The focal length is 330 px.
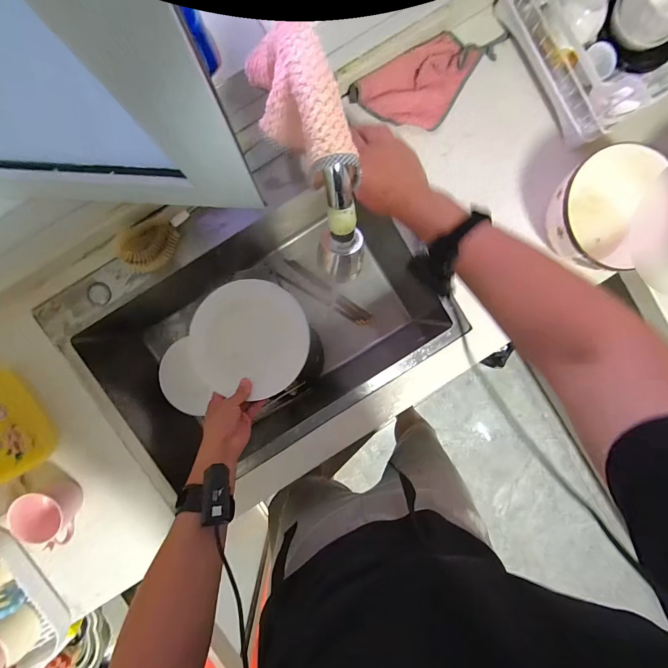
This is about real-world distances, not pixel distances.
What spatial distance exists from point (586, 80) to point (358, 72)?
14.56 inches

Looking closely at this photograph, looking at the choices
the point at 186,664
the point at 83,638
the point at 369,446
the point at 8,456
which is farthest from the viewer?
the point at 369,446

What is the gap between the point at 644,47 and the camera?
0.538 m

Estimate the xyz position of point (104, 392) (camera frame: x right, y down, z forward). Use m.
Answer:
(-0.414, 0.106, 0.604)

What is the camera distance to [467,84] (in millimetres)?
603

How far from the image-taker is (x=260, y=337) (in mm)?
599

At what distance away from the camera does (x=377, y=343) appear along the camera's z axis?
0.820m

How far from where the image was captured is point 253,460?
615 mm

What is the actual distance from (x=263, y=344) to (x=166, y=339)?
0.337m

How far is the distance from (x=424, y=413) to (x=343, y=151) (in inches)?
55.77

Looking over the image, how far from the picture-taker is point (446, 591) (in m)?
0.305

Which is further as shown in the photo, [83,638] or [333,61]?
[83,638]

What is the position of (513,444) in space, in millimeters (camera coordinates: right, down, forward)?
(804, 494, 1499)

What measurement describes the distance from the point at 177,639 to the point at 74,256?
563mm

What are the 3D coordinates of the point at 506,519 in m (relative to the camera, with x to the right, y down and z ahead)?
(0.783, 0.844, 1.522)

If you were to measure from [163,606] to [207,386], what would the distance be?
32.9 cm

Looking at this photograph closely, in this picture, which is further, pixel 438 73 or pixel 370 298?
pixel 370 298

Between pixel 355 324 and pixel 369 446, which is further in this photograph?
pixel 369 446

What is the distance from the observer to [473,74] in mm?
606

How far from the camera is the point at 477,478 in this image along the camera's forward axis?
1.522 m

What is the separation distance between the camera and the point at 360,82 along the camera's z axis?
0.576 m

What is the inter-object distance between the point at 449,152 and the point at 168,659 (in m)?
0.807

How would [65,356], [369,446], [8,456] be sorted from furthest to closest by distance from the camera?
[369,446]
[65,356]
[8,456]
